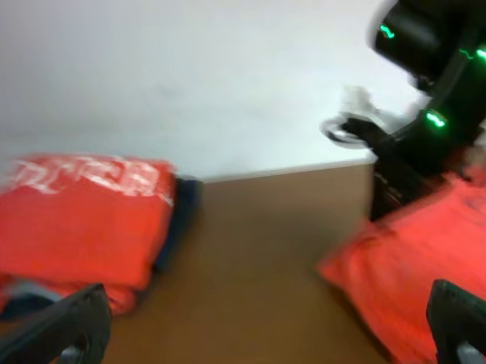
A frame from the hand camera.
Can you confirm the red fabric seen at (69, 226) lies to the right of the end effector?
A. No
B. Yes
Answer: A.
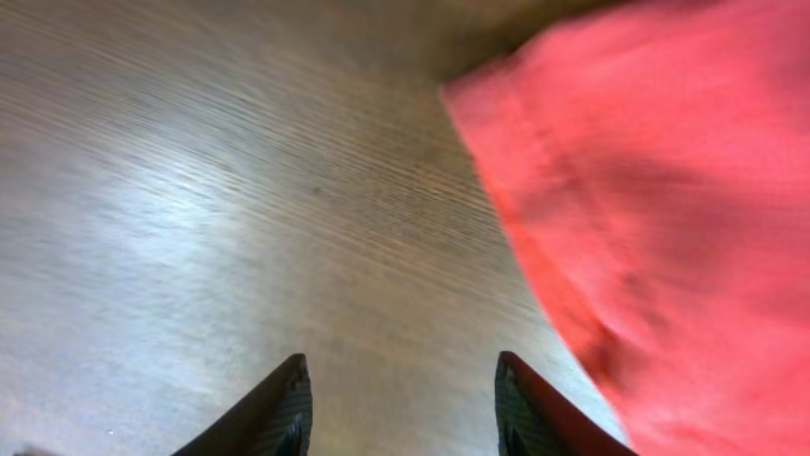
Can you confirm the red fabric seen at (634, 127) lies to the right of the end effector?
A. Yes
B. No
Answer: A.
